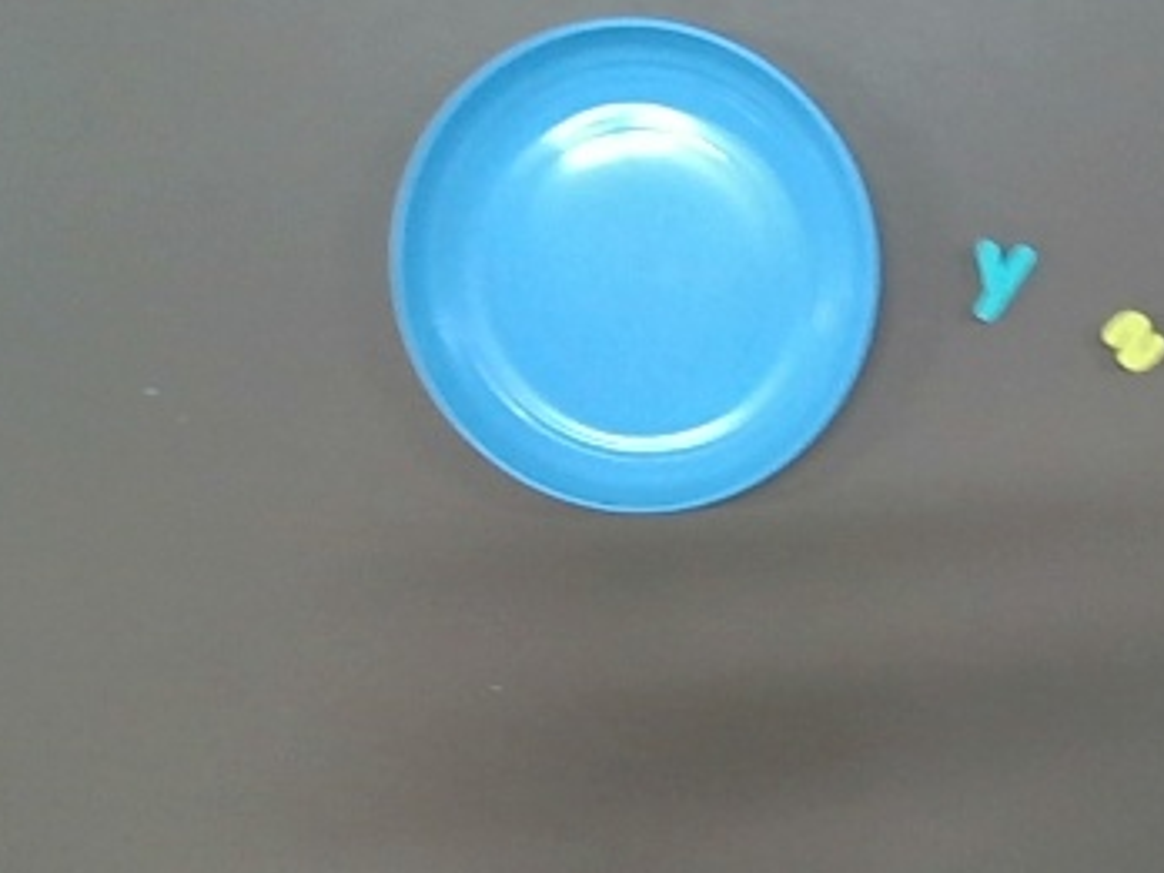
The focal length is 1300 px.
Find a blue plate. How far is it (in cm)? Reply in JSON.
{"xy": [633, 225], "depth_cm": 53.7}
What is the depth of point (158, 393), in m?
0.572
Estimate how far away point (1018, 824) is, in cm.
60.3
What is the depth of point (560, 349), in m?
0.550
